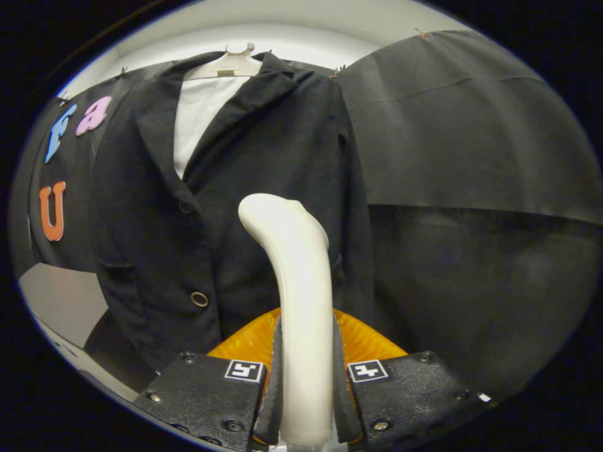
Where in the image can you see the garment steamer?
[296,282]

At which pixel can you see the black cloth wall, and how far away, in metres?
(469, 157), 0.287 metres

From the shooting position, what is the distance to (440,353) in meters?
0.307

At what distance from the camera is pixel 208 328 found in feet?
0.604

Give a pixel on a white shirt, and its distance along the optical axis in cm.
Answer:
(199, 112), 19.0 cm

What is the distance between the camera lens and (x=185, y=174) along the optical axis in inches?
7.09

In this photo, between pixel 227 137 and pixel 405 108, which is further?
pixel 405 108

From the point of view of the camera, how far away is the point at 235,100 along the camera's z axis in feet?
0.604

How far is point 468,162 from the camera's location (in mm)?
292

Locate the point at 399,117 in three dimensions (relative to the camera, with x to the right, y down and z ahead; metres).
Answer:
(0.272, -0.356, 0.443)

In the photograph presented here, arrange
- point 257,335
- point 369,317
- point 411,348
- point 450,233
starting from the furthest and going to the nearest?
1. point 411,348
2. point 450,233
3. point 369,317
4. point 257,335

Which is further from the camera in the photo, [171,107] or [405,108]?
[405,108]

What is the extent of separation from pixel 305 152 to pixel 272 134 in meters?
0.046

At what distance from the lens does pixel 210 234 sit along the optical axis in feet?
0.616

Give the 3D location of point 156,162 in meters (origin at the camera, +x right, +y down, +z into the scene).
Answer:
(-0.146, -0.072, 0.152)

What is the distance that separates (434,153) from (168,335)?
62.7 cm

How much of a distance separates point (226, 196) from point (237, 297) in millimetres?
121

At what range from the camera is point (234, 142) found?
7.61 inches

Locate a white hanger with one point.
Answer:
(232, 63)

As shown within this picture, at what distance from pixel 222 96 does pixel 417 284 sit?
1.883ft

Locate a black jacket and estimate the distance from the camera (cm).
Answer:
(227, 184), 19.3 cm

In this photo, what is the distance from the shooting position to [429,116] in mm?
356
